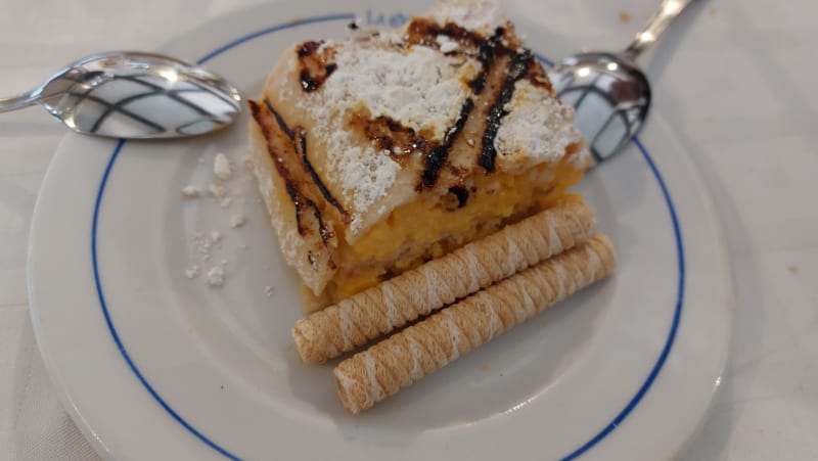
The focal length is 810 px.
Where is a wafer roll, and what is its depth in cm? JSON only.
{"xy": [442, 282], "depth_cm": 24.6}
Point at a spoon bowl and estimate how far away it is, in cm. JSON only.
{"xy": [603, 98], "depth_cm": 30.4}
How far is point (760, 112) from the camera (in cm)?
32.9
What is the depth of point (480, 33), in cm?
27.6
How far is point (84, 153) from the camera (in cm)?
25.7
